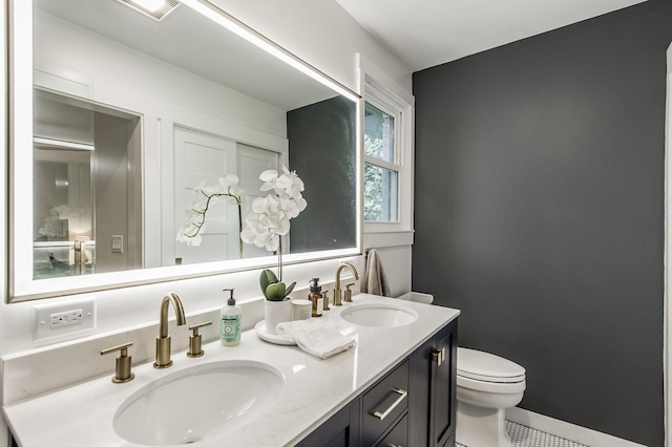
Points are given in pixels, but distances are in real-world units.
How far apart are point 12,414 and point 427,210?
90.4 inches

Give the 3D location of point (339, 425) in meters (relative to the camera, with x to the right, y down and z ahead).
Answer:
(0.01, 0.46, 0.75)

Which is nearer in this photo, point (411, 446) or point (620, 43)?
point (411, 446)

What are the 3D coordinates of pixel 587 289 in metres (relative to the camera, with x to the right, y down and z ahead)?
(1.44, 0.38, 1.91)

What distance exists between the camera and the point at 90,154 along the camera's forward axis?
891 mm

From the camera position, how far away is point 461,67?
233 centimetres

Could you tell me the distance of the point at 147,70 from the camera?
1029 millimetres

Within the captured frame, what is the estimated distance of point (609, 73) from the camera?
185 cm

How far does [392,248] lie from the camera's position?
2322 millimetres

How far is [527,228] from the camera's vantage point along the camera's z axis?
209 cm

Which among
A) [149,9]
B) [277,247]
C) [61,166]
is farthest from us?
[277,247]

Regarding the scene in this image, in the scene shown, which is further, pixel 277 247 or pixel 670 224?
pixel 670 224

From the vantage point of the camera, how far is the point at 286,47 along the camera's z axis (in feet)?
4.82

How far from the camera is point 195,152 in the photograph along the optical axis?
3.73ft

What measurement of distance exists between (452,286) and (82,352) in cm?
212

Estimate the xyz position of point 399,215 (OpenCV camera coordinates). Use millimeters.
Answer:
(478, -59, 2510)

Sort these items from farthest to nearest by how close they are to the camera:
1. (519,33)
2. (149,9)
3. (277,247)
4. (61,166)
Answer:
(519,33) > (277,247) > (149,9) > (61,166)

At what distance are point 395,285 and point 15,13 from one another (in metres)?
2.16

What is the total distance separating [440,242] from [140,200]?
1.97m

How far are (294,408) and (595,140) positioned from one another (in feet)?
7.01

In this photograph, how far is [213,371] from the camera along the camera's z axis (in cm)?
92

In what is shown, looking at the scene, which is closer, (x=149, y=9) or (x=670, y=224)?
(x=149, y=9)

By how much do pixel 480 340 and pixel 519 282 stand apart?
1.56 ft
